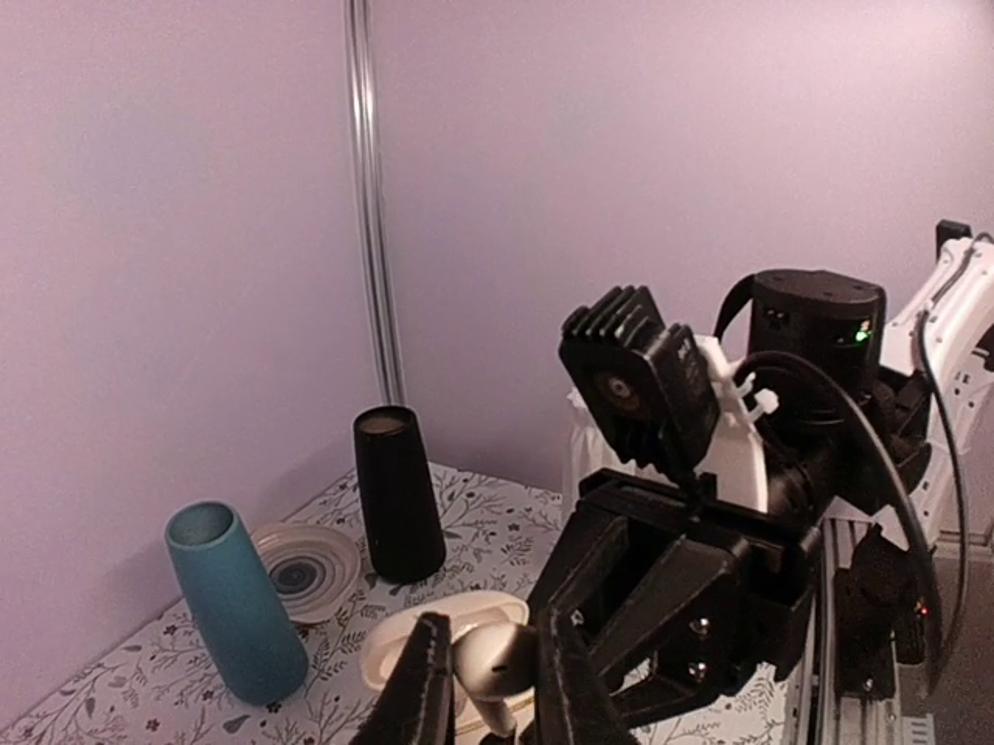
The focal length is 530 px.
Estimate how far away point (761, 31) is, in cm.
48.4
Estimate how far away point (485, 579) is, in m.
0.620
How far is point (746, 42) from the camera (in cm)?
49.9
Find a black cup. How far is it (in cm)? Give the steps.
Position in the image: (406, 539)
Edge pixels: (360, 502), (432, 487)
Size in pixels = sqrt((432 - 360)^2 + (502 - 487)^2) = 74 px
Real size ≈ 8.5 cm
Distance from the camera = focal length * real size / size in pixels = 530 * 8.5 / 74 = 60.9 cm
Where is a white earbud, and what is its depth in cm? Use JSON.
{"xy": [494, 655], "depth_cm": 8.1}
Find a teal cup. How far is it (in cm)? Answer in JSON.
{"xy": [253, 644], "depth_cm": 40.8}
